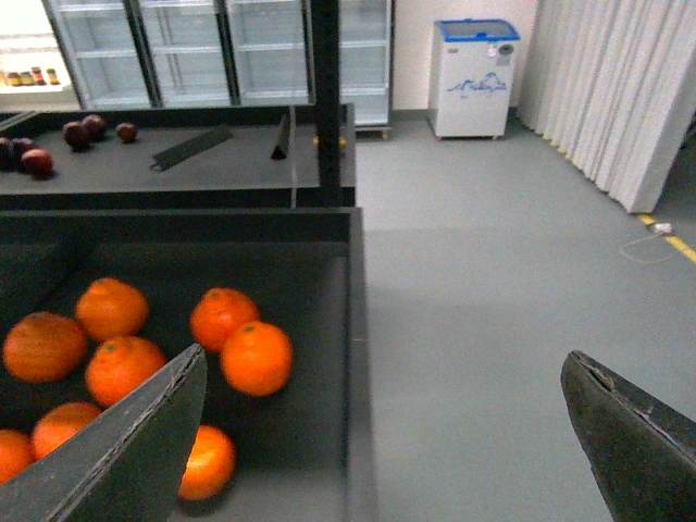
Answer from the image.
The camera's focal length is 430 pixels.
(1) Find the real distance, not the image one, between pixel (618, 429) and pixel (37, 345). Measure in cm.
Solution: 64.9
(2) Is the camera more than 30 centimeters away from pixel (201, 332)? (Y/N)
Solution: Y
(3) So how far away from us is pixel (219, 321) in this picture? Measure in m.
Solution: 0.571
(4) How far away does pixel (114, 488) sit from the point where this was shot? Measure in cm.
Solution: 6.7
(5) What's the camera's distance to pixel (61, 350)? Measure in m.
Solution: 0.561
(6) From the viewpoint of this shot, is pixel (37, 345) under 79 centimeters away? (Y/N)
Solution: Y
